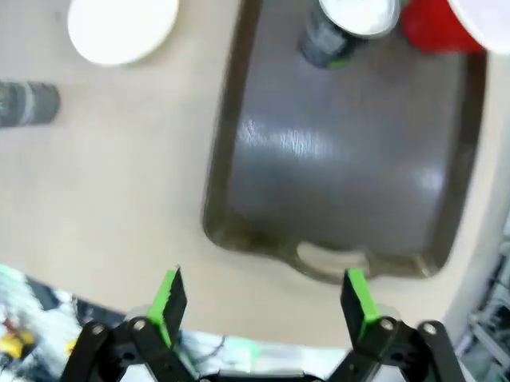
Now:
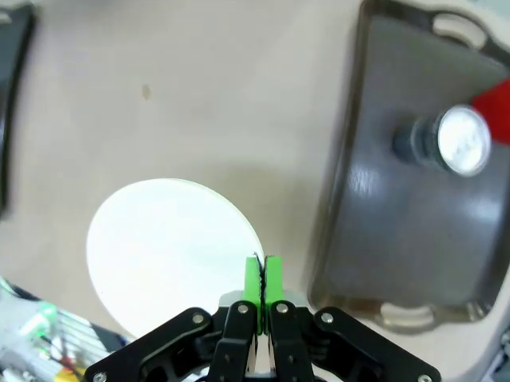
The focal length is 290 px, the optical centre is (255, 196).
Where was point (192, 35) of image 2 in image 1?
out of view
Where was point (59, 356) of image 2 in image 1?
[3, 318]
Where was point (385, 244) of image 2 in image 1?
[298, 169]
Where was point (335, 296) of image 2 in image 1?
[241, 228]
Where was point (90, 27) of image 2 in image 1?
out of view
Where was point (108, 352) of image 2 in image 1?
[45, 313]
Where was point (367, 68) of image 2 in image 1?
out of view
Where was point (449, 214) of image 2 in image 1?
[380, 138]
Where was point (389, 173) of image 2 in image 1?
[299, 85]
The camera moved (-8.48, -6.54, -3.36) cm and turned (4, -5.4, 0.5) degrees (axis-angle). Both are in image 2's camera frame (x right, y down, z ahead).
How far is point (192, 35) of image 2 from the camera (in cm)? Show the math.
Same point in image 1: out of view, so can't triangulate
Estimated depth: about 30.8 cm
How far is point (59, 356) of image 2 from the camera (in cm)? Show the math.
Same point in image 1: (3, 318)
Lens distortion: too large to triangulate
Estimated depth: about 54.7 cm
